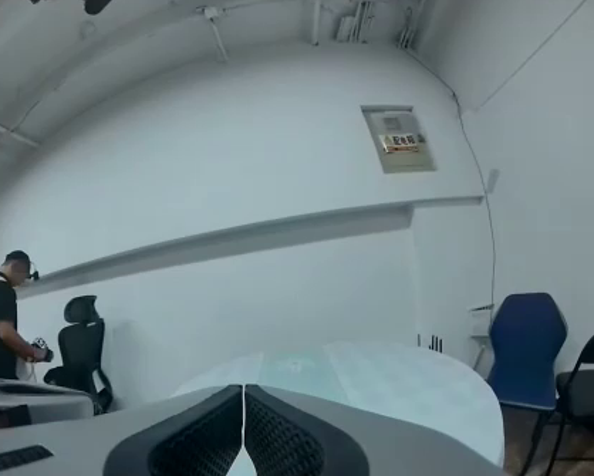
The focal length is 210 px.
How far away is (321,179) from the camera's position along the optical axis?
1.319 metres

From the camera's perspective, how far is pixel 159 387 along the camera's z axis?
1124mm

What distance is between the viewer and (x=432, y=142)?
4.739 ft

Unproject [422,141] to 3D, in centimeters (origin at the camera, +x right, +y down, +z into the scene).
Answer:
(89.8, -69.5, 145.7)

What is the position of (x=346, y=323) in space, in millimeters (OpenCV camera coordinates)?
(329, 533, 1319)

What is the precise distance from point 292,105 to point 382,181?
76.7 cm

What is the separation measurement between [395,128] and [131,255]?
2.099 metres

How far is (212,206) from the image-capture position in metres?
1.246

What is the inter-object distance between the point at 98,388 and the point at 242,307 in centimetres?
123.4

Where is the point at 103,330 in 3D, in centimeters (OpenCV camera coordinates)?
(-138.1, 62.5, 105.4)

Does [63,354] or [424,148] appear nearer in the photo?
[63,354]

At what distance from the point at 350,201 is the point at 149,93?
177.3 centimetres

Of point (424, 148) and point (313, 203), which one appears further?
point (424, 148)

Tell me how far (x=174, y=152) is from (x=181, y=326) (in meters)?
1.205

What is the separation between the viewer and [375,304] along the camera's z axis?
1355 millimetres

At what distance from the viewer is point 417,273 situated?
55.40 inches

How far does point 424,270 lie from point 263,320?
1.102 m

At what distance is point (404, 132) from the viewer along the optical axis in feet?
4.789

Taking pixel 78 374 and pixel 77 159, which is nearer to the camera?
pixel 78 374

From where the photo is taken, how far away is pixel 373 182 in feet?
4.398

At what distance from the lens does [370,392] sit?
20.01 inches
